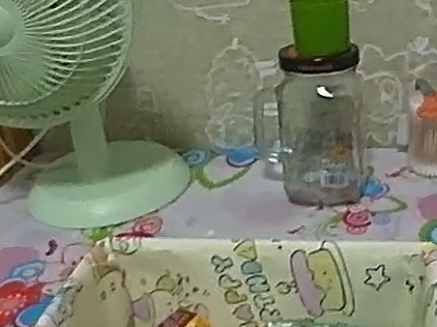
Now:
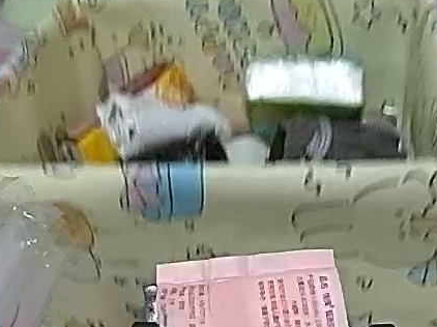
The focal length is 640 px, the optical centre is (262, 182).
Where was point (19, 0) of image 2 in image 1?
[46, 196]
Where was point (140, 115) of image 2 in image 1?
out of view
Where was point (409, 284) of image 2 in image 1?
out of view
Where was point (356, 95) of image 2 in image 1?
out of view
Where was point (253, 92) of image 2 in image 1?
out of view
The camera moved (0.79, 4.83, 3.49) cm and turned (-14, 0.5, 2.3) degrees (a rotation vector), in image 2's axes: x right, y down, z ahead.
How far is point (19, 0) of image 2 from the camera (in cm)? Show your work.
Match in image 1: (46, 196)
Lens distortion: too large to triangulate
Depth by eye ≈ 56.4 cm
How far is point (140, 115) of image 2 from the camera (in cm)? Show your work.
Match in image 1: out of view, so can't triangulate
Depth by eye ≈ 27.8 cm
